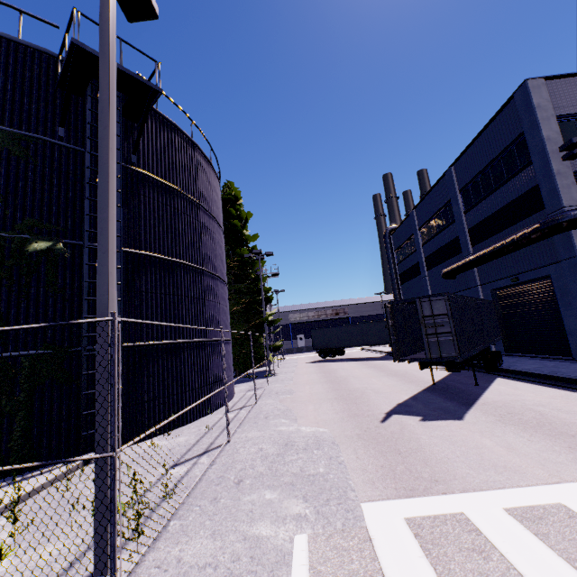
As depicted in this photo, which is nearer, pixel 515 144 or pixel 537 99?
pixel 537 99

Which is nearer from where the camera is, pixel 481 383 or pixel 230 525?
pixel 230 525

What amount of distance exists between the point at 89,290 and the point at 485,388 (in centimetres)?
1456

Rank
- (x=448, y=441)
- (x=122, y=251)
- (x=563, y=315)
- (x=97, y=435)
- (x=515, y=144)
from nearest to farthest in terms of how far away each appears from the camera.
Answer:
1. (x=97, y=435)
2. (x=448, y=441)
3. (x=122, y=251)
4. (x=563, y=315)
5. (x=515, y=144)

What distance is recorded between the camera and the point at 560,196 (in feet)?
47.7

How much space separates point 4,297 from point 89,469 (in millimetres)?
4820

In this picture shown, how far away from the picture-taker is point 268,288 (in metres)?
25.5

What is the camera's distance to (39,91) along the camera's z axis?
28.5ft

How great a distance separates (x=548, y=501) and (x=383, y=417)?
5.00 meters

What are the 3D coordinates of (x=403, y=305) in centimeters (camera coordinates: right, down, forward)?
(506, 73, 1270)

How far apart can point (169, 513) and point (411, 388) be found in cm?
1117

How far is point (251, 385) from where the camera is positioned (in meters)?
18.5

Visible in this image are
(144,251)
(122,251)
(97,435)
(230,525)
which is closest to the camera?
(97,435)

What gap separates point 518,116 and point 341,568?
22.7 m

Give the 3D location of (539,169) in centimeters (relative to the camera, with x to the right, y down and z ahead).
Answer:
(1348, -641, 1549)

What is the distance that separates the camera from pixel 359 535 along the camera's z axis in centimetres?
392

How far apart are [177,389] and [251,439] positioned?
3.73m

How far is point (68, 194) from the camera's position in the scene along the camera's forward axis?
866cm

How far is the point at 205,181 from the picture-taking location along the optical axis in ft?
46.7

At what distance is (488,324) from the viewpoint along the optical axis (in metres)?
15.3

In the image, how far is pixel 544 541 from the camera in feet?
11.4

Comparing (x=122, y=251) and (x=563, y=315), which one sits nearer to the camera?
(x=122, y=251)

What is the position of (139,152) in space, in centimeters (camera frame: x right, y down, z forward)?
(-549, -499, 1062)
